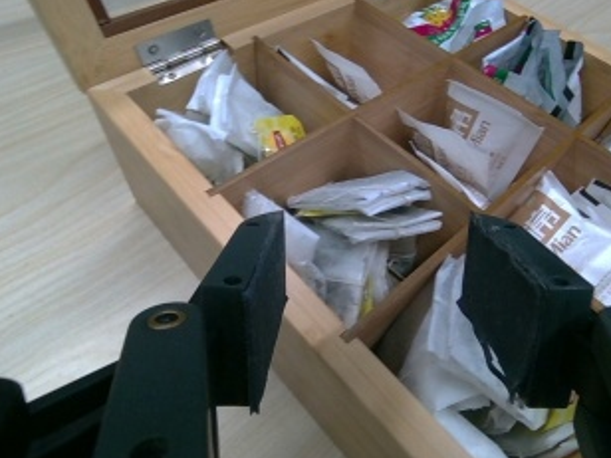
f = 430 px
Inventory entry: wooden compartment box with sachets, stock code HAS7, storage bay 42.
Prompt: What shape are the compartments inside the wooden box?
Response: The compartments are rectangular.

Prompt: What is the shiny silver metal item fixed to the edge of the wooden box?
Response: A metal hinge

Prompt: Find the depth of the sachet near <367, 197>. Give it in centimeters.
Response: Roughly 14.1 cm from the viewpoint.

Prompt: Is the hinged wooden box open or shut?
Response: The hinged wooden box is open.

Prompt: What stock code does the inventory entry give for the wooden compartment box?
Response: HAS7

